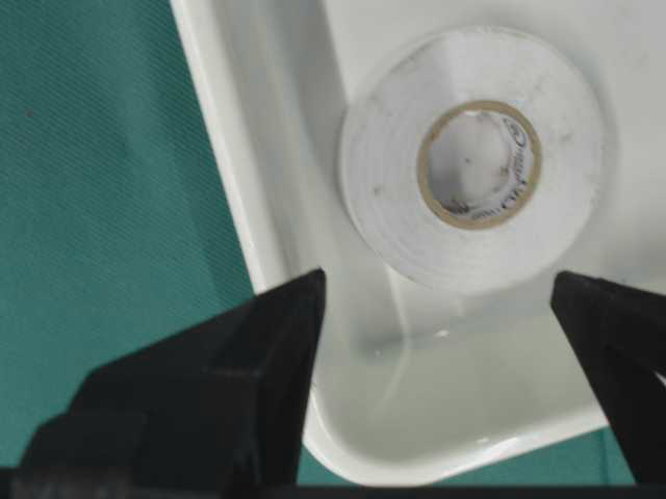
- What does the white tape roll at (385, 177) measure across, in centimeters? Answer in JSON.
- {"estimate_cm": 7.7}
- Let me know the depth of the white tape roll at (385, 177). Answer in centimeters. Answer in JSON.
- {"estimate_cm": 18.9}
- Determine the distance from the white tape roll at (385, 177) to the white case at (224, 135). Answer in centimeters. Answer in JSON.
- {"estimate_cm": 5.1}
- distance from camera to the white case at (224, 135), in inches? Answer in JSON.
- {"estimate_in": 6.2}
